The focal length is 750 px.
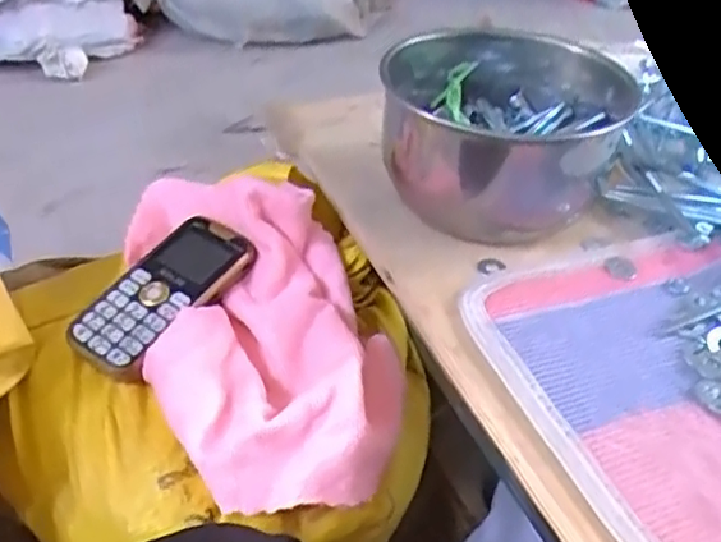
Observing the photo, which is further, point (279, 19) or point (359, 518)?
point (279, 19)

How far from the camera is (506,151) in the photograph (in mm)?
486

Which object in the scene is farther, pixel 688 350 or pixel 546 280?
pixel 546 280

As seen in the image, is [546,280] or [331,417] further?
[546,280]

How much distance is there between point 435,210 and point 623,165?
182 millimetres

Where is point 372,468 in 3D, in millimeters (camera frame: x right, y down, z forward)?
(7, 113, 432)

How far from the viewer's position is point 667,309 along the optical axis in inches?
17.88

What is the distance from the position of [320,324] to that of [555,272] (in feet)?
0.505

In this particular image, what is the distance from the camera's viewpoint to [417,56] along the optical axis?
534mm

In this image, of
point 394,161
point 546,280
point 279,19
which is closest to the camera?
point 546,280

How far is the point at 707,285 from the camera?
1.561 feet

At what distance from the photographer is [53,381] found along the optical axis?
47.8 cm

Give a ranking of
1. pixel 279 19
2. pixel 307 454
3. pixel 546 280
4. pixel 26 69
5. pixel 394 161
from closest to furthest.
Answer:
pixel 307 454, pixel 546 280, pixel 394 161, pixel 26 69, pixel 279 19

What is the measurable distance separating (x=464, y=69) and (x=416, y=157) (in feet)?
0.332

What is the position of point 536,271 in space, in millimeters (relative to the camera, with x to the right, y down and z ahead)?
(111, 0, 478)

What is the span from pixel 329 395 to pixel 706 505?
0.197 meters

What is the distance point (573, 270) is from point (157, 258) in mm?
274

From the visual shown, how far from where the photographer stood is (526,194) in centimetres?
47.5

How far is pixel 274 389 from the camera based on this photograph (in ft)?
1.523

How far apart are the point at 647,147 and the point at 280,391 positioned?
37.0 centimetres

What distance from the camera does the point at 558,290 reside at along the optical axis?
1.530 ft

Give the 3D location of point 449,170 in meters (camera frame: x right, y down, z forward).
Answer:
(0.058, -0.066, 0.494)

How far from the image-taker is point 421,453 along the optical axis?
49.5 cm
